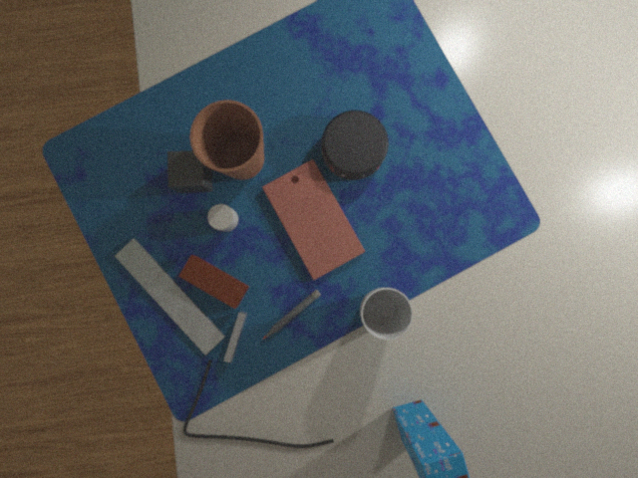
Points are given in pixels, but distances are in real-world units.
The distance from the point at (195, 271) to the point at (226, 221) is 76 mm.
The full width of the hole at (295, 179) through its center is 11 mm.
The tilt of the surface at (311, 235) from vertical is 90°.
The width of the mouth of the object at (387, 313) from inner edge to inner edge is 55 mm.
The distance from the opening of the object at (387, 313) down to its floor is 70 mm.
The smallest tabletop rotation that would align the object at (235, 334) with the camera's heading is 21°.
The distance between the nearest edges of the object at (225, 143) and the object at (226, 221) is 36 mm.
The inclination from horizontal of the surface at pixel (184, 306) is 0°.
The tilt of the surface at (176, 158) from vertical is 90°.
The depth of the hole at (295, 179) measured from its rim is 6 mm.
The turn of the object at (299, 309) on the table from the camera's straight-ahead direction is 54°.
